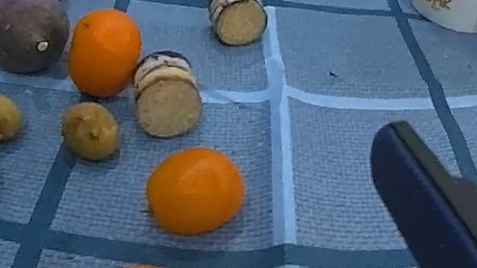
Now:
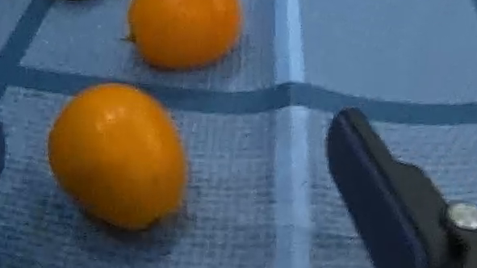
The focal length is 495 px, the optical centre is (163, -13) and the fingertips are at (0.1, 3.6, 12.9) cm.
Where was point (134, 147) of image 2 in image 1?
out of view
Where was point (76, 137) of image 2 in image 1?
out of view
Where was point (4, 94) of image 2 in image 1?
[40, 256]
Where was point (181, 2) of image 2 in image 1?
[191, 182]
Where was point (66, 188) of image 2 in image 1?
out of view
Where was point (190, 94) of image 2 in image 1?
[201, 254]
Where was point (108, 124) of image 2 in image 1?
out of view
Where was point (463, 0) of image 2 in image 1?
[441, 139]
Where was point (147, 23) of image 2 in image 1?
[163, 201]
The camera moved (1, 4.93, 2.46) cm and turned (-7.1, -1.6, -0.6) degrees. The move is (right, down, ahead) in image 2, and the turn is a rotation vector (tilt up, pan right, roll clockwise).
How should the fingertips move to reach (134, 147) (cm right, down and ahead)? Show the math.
Same point in image 1: out of view, so can't triangulate
Estimated depth ≈ 11.6 cm
Right of the camera ≈ -0.7 cm
Down from the camera ≈ 3.9 cm
From the fingertips = (right, down, depth) - fingertips = (-0.7, 3.9, 11.6) - (0.1, 3.6, 12.9) = (-0.8, 0.3, -1.3) cm
Between the fingers? yes
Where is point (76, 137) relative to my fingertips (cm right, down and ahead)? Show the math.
Same point in image 1: out of view, so can't triangulate
Estimated depth ≈ 11.9 cm
Right of the camera ≈ -2.2 cm
Down from the camera ≈ 3.8 cm
From the fingertips = (right, down, depth) - fingertips = (-2.2, 3.8, 11.9) - (0.1, 3.6, 12.9) = (-2.3, 0.2, -1.0) cm
Between the fingers? maybe
